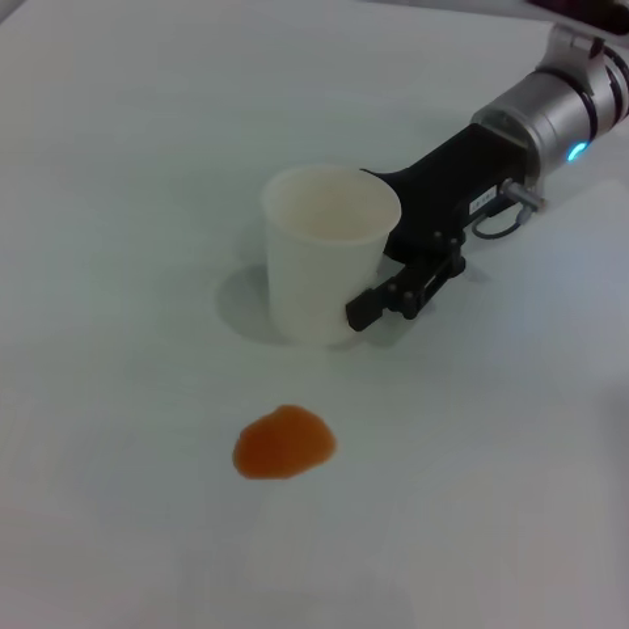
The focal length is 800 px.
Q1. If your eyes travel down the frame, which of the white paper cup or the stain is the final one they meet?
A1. the stain

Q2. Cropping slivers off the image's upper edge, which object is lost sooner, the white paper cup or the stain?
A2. the white paper cup

